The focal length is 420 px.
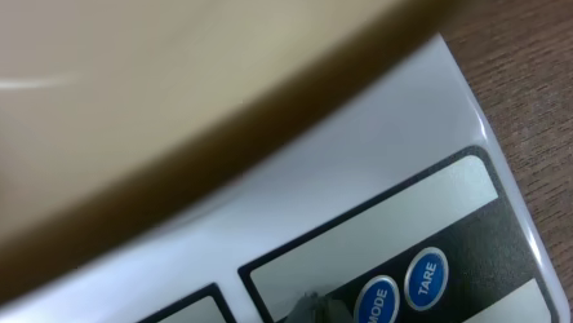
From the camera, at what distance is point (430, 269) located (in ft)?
0.329

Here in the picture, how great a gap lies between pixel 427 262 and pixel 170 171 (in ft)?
0.214

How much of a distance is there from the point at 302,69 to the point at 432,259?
0.188ft

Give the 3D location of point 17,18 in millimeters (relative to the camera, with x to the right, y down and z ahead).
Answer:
(-60, -32, 99)

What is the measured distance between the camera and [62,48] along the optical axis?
0.325 feet

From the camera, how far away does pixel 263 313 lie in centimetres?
9.5

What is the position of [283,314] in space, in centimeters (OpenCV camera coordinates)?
(-0.1, 3.5, 9.6)

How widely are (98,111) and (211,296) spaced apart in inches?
1.88

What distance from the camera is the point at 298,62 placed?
0.106 m

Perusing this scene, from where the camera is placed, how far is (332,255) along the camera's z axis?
0.321 ft

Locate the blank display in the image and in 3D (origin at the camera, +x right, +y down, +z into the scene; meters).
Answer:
(364, 229), at (0.019, 0.016, 0.099)

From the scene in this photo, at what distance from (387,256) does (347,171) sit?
0.075 ft

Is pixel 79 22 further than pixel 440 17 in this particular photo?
No

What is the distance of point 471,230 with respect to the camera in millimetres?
102

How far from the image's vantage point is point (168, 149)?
0.098 meters

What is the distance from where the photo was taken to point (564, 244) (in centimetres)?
12.2

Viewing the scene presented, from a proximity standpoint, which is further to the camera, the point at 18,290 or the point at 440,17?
the point at 440,17
